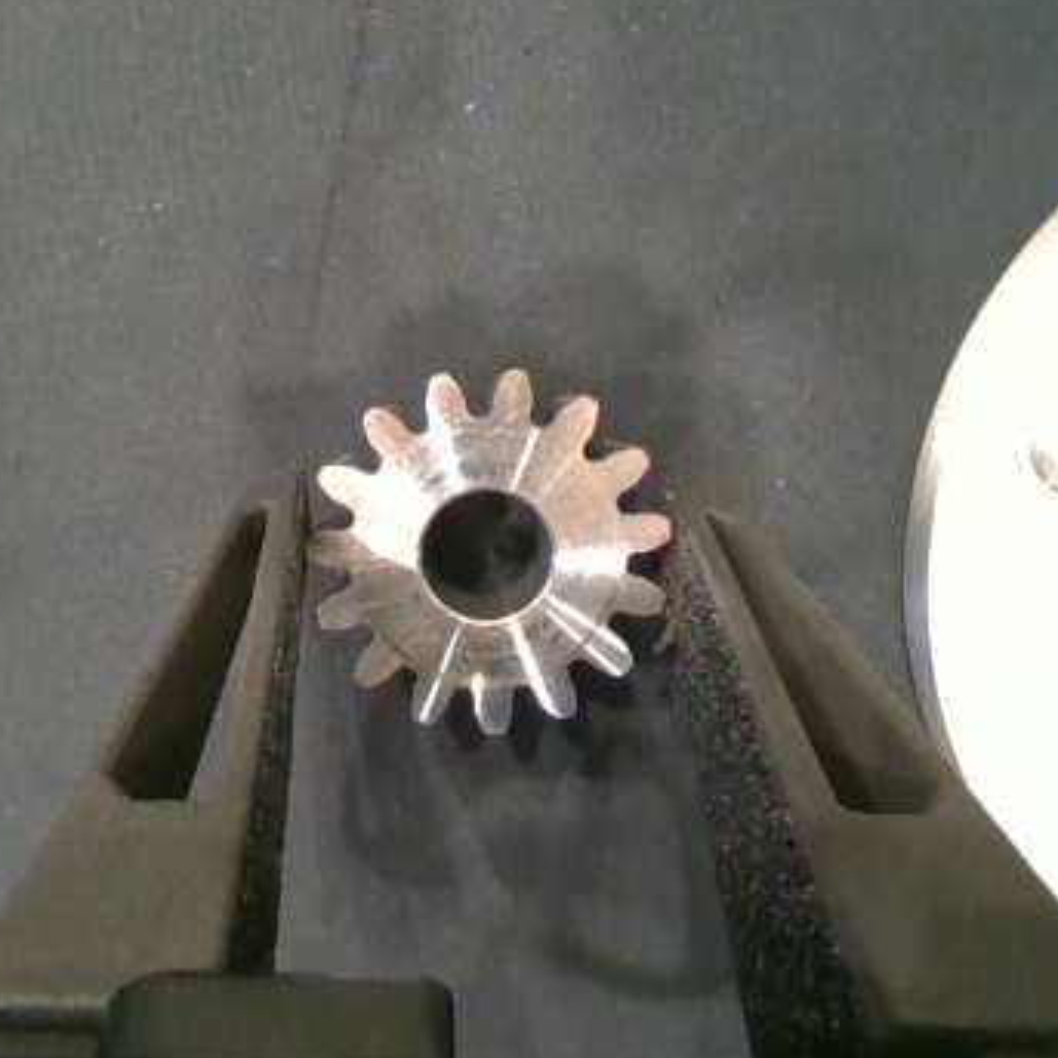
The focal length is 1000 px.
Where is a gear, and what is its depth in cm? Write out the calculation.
Position in the image: (495, 584)
Endpoints: (471, 696), (510, 371)
Apparent size = √((510 - 471)² + (696 - 371)²) = 327 px
Actual size ≈ 4.0 cm
Depth = focal length · actual size / apparent size = 1000 · 4.0 / 327 = 12.2 cm
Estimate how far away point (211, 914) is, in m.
0.068
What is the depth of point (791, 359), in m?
0.134
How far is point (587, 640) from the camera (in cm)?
12.0
